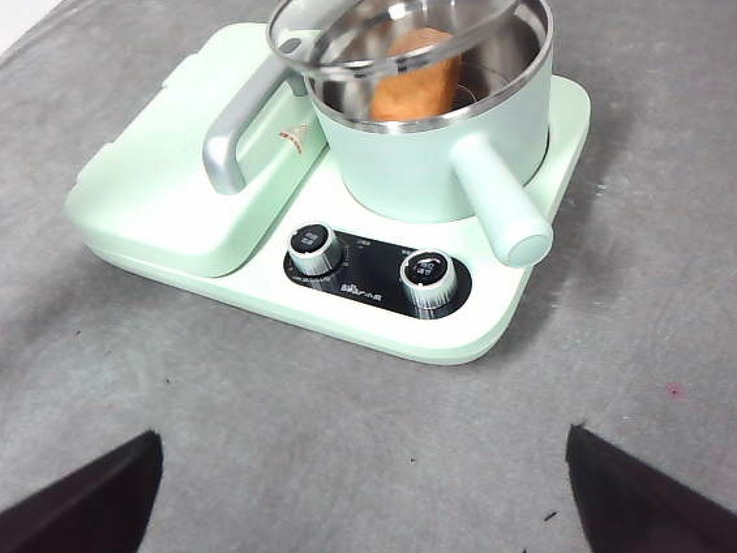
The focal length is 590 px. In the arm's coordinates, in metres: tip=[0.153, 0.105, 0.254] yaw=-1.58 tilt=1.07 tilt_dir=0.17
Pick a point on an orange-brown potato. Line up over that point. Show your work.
Orange-brown potato: pixel (414, 77)
Spot straight below the gripper: below the image
Gap right in the image ≈ 0.003 m
Gap up in the image ≈ 0.283 m
Image right, in the arm's axes = (cos(yaw), sin(yaw)) = (cos(-1.58), sin(-1.58)) = (-0.009, -1.000)
Image up, in the arm's axes = (-sin(yaw), cos(yaw)) = (1.000, -0.009)
Move = gap right × image right + gap up × image up = 0.003 × (-0.009, -1.000) + 0.283 × (1.000, -0.009) = (0.283, -0.006) m
Goal = tip + move = (0.153, 0.105) + (0.283, -0.006) = (0.436, 0.099) m
Distance to move = √(0.283² + (-0.006)²) = 0.283 m
Lined up before moving (within 0.02 m)? 0.283 ≥ 0.02, so no
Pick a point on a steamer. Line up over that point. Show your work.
Steamer: pixel (438, 145)
Spot straight below the gripper: below the image
Gap right in the image ≈ 0.012 m
Gap up in the image ≈ 0.233 m
Image right, in the arm's axes = (cos(yaw), sin(yaw)) = (cos(-1.58), sin(-1.58)) = (-0.009, -1.000)
Image up, in the arm's axes = (-sin(yaw), cos(yaw)) = (1.000, -0.009)
Move = gap right × image right + gap up × image up = 0.012 × (-0.009, -1.000) + 0.233 × (1.000, -0.009) = (0.233, -0.014) m
Goal = tip + move = (0.153, 0.105) + (0.233, -0.014) = (0.386, 0.091) m
Distance to move = √(0.233² + (-0.014)²) = 0.233 m
Lined up before moving (within 0.02 m)? 0.233 ≥ 0.02, so no
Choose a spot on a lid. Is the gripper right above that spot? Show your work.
Lid: pixel (388, 26)
Spot straight below the gripper: below the image
Gap right in the image ≈ -0.010 m
Gap up in the image ≈ 0.330 m
Image right, in the arm's axes = (cos(yaw), sin(yaw)) = (cos(-1.58), sin(-1.58)) = (-0.009, -1.000)
Image up, in the arm's axes = (-sin(yaw), cos(yaw)) = (1.000, -0.009)
Move = gap right × image right + gap up × image up = -0.010 × (-0.009, -1.000) + 0.330 × (1.000, -0.009) = (0.330, 0.007) m
Goal = tip + move = (0.153, 0.105) + (0.330, 0.007) = (0.483, 0.112) m
Distance to move = √(0.330² + 0.007²) = 0.330 m
Lined up (within 0.02 m)? 0.330 ≥ 0.02, so no
